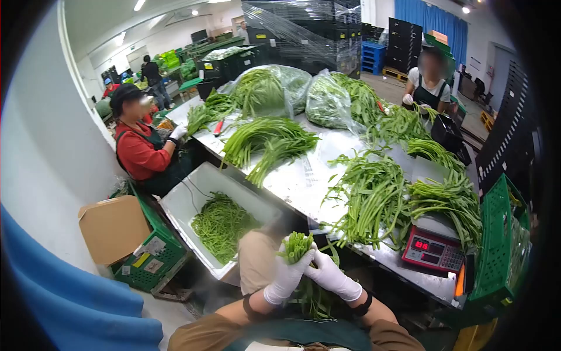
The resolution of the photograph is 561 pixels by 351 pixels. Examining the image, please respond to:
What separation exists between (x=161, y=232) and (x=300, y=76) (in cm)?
116.0

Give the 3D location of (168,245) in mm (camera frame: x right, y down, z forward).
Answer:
(-535, 375, 771)

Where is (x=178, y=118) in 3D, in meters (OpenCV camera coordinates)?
(-0.783, -0.463, 1.322)

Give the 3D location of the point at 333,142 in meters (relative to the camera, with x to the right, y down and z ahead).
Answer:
(0.292, -0.141, 0.792)

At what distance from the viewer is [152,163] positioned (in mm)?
810

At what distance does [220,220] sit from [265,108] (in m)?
0.782

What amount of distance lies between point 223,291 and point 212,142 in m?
0.943

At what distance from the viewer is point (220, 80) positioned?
4.288ft

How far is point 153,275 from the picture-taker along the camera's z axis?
710 millimetres

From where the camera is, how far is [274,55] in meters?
1.561

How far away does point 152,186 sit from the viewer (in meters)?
1.075

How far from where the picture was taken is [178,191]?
103.3cm

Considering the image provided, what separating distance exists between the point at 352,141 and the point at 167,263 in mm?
1190

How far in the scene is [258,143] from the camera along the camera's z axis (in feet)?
2.715

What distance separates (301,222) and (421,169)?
2.218 feet

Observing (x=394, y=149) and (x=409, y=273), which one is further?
(x=394, y=149)

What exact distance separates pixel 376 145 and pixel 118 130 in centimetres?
142.7

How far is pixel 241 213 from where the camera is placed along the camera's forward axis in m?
1.193

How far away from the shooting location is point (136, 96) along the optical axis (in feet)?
2.454
